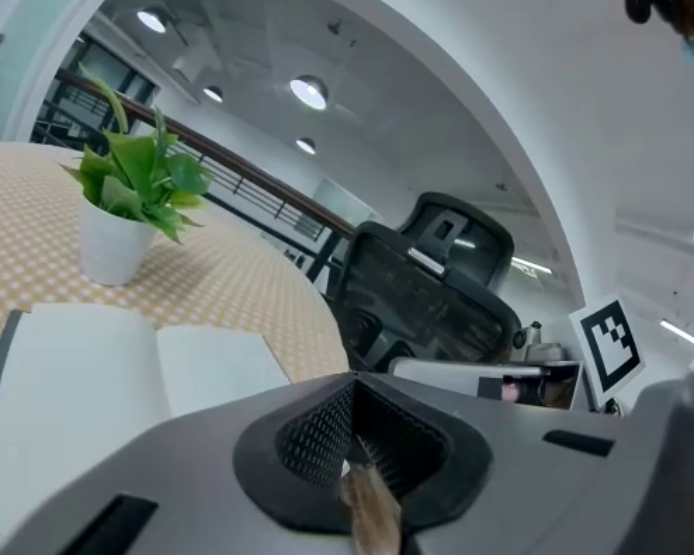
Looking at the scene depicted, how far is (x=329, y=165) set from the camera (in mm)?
4671

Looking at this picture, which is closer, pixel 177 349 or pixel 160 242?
pixel 177 349

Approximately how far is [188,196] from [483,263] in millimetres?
559

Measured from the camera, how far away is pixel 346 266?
0.648m

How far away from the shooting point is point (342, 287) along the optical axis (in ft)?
2.190

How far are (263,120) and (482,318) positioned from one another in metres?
5.732

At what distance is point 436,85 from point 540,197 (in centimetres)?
187.0

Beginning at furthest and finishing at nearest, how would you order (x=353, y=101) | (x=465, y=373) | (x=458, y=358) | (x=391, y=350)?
1. (x=353, y=101)
2. (x=391, y=350)
3. (x=458, y=358)
4. (x=465, y=373)

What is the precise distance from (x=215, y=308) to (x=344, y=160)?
5210 mm

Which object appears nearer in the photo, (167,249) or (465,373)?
(465,373)

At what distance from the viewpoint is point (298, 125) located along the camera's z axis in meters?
4.207

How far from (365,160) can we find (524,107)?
13.535ft

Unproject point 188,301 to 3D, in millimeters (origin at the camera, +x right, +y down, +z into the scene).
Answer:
(-228, 36, 268)

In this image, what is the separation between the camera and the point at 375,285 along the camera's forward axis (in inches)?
23.04

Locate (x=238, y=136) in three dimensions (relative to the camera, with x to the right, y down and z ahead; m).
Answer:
(-2.690, -3.400, 4.268)

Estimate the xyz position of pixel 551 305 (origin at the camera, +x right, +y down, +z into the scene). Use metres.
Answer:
(4.800, 0.724, 3.800)

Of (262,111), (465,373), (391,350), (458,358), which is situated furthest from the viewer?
(262,111)

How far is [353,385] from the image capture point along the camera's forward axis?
101 mm

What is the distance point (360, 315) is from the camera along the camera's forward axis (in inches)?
25.28

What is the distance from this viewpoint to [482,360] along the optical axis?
0.401m

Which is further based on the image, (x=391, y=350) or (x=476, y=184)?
(x=476, y=184)

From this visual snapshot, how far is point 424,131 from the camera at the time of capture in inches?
111.77

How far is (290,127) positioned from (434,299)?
540.9 cm
